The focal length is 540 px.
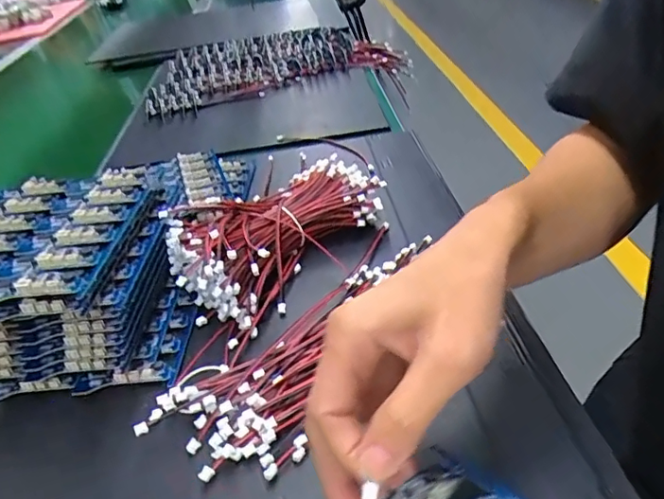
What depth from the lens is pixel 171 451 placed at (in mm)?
323

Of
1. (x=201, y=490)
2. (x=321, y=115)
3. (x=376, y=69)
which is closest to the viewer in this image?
(x=201, y=490)

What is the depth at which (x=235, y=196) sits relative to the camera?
1.857ft

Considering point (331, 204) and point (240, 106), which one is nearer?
point (331, 204)

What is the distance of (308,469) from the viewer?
0.303 meters

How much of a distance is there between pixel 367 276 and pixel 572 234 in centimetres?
16.6

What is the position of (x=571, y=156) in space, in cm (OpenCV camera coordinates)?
(16.2, -6.3, 36.1)

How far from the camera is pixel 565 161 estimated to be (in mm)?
357

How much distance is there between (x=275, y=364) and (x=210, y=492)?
0.275 ft

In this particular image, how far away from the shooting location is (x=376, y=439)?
0.221 m

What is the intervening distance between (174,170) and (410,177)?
274mm

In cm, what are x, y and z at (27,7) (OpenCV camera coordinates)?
(-79.4, -63.2, 140.4)

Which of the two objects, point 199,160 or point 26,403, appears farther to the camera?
point 199,160

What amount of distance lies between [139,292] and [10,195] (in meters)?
0.144

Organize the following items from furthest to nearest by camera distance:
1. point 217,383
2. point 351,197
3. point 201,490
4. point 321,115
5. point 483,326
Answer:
point 321,115 → point 351,197 → point 217,383 → point 201,490 → point 483,326

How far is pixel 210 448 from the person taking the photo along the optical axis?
0.314 metres

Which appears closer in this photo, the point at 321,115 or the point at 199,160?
the point at 199,160

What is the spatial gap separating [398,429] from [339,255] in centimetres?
26.0

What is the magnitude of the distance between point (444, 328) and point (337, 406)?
57mm

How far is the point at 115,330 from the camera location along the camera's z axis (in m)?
0.350

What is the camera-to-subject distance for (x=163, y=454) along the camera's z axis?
32.3cm

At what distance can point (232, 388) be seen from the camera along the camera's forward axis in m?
0.338

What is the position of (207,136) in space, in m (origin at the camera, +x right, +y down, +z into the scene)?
(-0.179, -0.162, 0.774)
